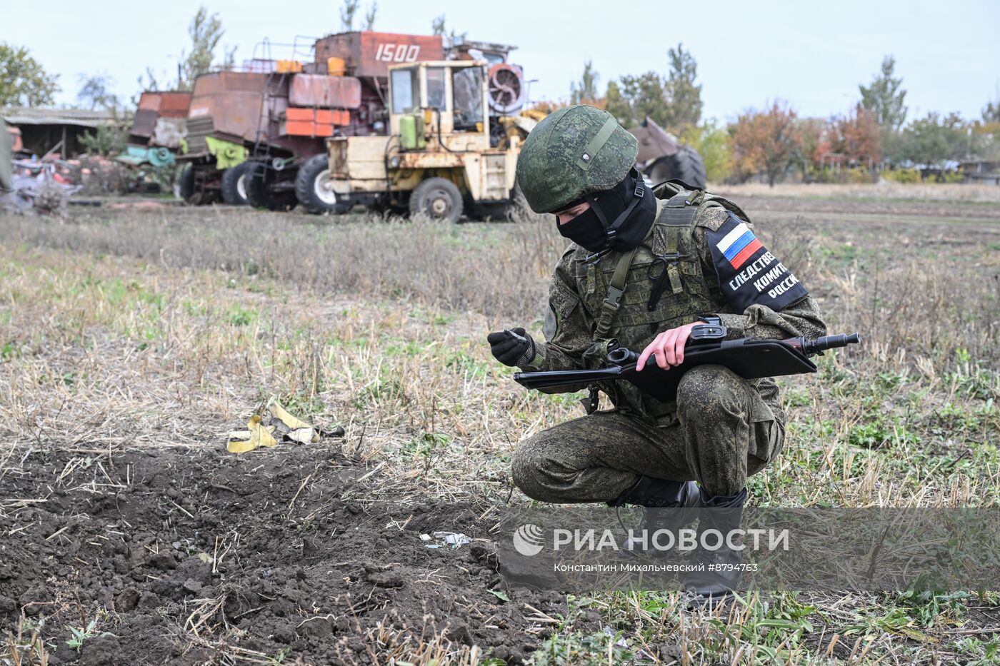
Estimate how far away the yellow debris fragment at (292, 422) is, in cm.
416.0
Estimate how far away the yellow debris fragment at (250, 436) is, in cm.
404.7
